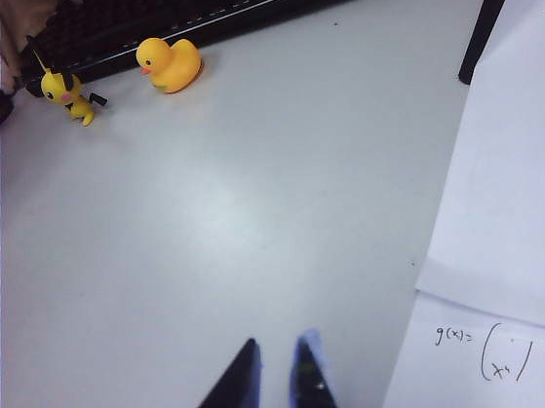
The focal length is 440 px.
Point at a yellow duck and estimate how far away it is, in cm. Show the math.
Location: (171, 61)
Endpoints: (148, 76), (192, 43)
Size in pixels = √((192 - 148)² + (76 - 43)²) = 55 px
True size ≈ 4.5 cm
Distance from the camera = focal length · true size / size in pixels = 440 · 4.5 / 55 = 36.0 cm
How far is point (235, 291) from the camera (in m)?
0.223
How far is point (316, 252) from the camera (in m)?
0.222
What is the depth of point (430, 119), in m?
0.256
